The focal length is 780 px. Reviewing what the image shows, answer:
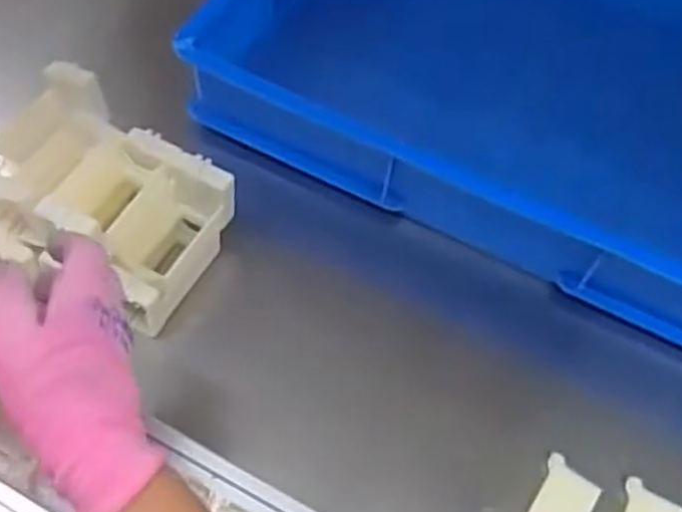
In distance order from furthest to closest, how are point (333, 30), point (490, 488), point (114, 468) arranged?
point (333, 30) > point (490, 488) > point (114, 468)

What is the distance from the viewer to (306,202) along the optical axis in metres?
0.71

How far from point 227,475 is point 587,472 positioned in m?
0.29

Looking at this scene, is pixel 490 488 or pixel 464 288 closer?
pixel 490 488

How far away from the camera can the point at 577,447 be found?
1.963 ft

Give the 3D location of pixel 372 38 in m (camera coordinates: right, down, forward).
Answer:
(0.035, -0.246, 0.904)

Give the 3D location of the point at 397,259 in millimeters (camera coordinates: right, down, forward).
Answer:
(50, 3, 710)

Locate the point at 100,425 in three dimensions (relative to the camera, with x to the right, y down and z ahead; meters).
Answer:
(-0.109, 0.077, 0.345)

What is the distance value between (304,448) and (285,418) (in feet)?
0.10

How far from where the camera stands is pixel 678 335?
2.134 ft

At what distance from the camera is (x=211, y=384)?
0.64 meters

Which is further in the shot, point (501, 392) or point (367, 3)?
point (367, 3)

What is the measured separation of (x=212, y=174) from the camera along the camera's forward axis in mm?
616

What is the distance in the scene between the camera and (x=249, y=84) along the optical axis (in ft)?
2.14

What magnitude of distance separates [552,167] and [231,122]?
424 mm

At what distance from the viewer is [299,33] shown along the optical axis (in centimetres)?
87.3

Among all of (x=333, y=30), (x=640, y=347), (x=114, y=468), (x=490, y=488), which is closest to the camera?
(x=114, y=468)

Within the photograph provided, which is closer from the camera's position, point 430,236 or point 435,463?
point 435,463

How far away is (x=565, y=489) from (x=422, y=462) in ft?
0.34

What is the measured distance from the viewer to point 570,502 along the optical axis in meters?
0.58

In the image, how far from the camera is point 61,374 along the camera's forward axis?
348mm

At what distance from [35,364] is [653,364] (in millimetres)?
514

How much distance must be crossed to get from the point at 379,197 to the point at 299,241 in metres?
0.08
